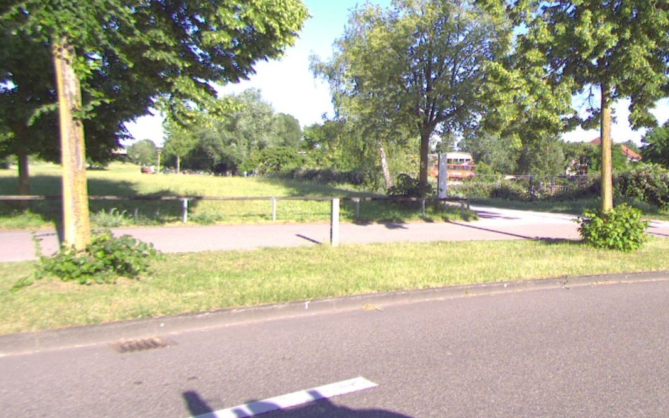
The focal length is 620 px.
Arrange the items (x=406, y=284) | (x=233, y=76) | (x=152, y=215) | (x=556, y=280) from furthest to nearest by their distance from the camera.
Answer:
1. (x=152, y=215)
2. (x=233, y=76)
3. (x=556, y=280)
4. (x=406, y=284)

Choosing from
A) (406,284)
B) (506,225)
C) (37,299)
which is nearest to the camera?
(37,299)

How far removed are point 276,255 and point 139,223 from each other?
5.33m

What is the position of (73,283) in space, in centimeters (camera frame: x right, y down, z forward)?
(-305, 84, 797)

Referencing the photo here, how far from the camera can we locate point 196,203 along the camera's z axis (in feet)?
61.4

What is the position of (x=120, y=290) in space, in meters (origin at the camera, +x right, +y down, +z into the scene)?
(-2.36, 0.87, 7.47)

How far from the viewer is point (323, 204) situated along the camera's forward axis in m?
20.2

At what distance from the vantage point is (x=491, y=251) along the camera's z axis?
1220 centimetres

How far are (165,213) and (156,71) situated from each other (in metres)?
5.26

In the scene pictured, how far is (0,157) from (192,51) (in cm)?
839

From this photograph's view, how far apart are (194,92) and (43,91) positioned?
879 cm

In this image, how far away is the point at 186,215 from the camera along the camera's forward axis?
1571cm

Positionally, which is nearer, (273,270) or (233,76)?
(273,270)

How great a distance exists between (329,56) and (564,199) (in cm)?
1947

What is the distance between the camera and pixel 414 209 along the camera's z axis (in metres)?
19.6

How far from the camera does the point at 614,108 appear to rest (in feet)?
47.1

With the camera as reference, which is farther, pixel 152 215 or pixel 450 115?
pixel 450 115

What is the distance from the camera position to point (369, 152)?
141 feet

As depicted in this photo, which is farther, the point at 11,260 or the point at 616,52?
the point at 616,52

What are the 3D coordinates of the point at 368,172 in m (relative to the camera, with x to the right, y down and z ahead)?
(2.68, -2.70, 47.46)

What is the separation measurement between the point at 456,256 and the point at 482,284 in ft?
8.94

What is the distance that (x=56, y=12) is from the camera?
8088 mm

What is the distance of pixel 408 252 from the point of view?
11.4 metres
